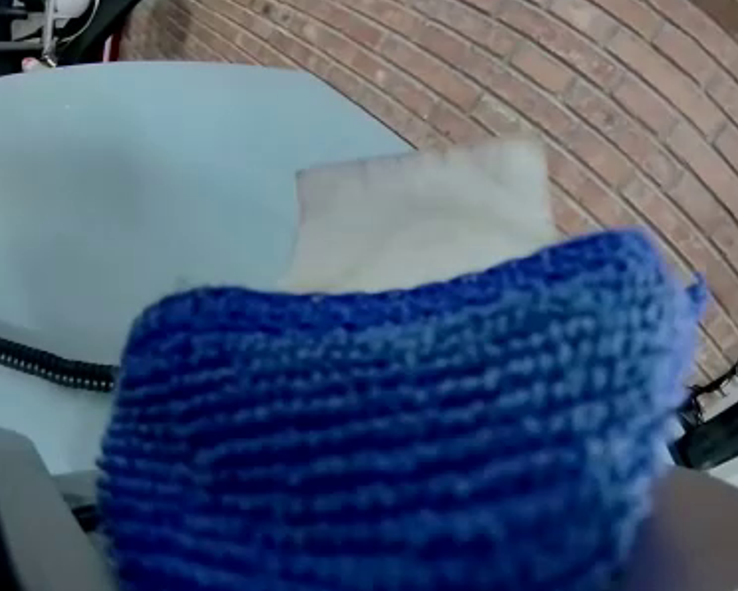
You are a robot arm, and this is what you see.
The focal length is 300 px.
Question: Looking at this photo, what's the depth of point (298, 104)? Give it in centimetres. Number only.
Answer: 48.4

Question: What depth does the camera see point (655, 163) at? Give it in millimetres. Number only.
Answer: 316

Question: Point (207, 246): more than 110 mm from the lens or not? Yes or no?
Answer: yes

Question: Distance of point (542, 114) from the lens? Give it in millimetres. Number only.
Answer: 397

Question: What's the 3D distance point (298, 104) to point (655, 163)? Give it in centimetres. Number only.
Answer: 63.6

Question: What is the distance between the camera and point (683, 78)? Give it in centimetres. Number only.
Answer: 22.7

